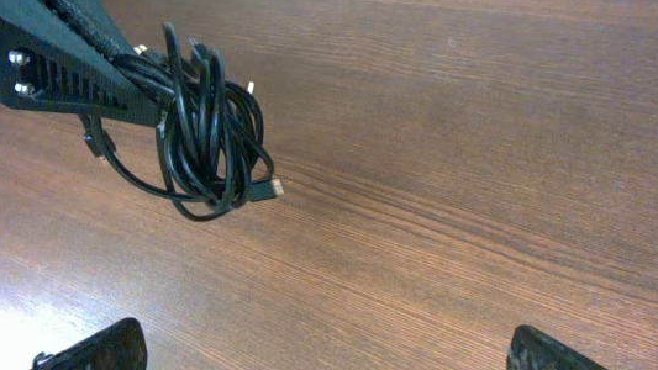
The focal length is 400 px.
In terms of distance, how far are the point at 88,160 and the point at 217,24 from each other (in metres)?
0.251

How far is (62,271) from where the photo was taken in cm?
43.7

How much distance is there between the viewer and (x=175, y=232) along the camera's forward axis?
42.4 cm

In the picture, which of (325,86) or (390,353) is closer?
(390,353)

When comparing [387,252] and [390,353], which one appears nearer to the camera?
[390,353]

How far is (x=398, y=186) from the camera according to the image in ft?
1.270

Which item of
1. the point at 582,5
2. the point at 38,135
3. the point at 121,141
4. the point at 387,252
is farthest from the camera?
the point at 38,135

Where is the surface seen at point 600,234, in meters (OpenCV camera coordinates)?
(0.224, 0.041, 0.325)

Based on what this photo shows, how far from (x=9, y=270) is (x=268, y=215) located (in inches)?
12.52

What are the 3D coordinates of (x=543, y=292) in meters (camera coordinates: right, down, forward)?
(0.172, 0.087, 0.316)

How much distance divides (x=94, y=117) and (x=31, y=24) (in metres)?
0.052

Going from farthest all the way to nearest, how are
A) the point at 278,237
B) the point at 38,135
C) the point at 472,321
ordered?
the point at 38,135
the point at 278,237
the point at 472,321

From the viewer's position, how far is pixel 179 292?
392 mm

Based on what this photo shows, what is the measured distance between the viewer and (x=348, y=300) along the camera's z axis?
1.148ft

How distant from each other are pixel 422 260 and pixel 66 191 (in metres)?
0.432

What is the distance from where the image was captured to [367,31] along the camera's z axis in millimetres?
488

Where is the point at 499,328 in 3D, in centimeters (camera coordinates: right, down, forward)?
(13.5, 11.4, 31.2)

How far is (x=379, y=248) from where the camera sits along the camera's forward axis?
36.4 cm

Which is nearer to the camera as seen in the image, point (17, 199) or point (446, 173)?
point (446, 173)

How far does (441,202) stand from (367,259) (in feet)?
0.283

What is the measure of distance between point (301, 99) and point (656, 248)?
360 millimetres

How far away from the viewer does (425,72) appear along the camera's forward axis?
0.442 metres

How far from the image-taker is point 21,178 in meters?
0.519
